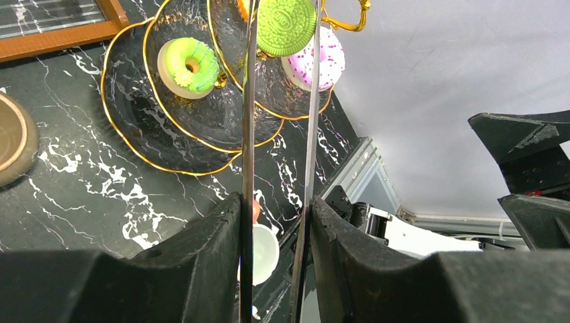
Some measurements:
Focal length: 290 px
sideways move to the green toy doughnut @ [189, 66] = 97 mm left
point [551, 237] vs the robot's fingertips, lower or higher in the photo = lower
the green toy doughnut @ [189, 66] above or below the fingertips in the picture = above
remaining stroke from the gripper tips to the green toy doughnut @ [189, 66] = 204 mm
